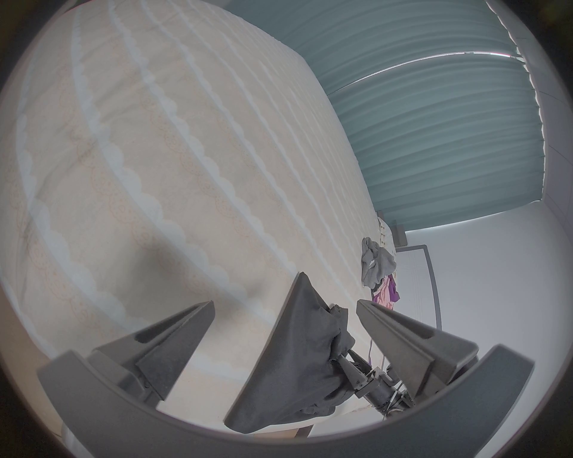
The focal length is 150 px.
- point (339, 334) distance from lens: 295mm
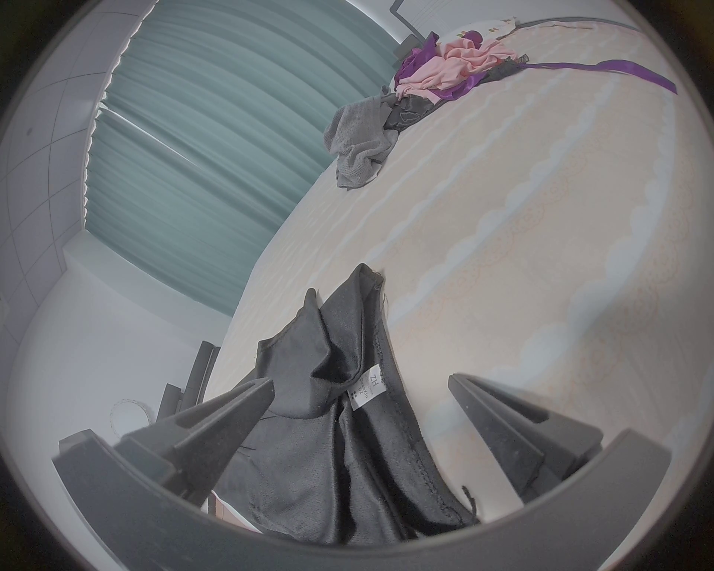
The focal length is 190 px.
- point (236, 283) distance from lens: 1993mm
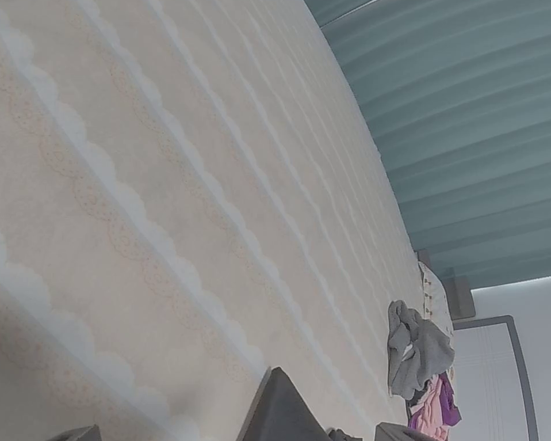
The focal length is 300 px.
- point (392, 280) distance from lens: 748mm
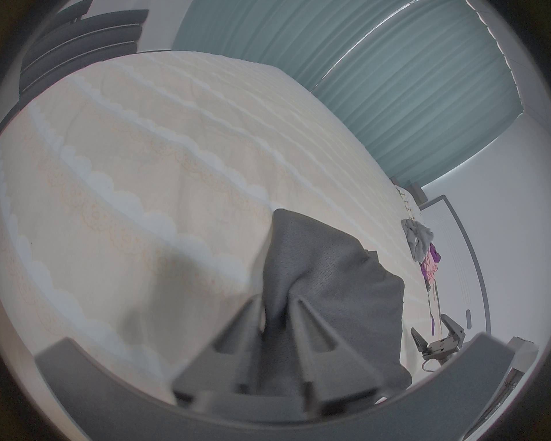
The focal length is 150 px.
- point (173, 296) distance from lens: 72mm
